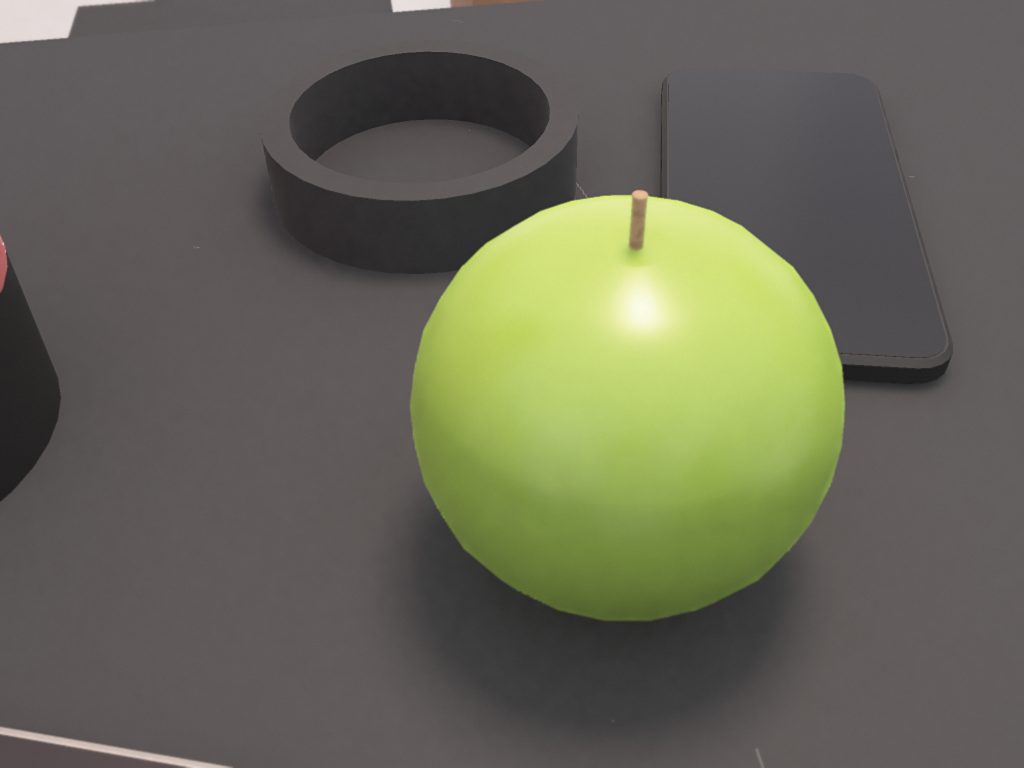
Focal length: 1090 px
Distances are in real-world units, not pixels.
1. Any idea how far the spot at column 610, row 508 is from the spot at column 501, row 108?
21.0 cm
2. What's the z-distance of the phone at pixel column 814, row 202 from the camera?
30.9 cm
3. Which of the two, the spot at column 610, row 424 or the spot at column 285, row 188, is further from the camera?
the spot at column 285, row 188
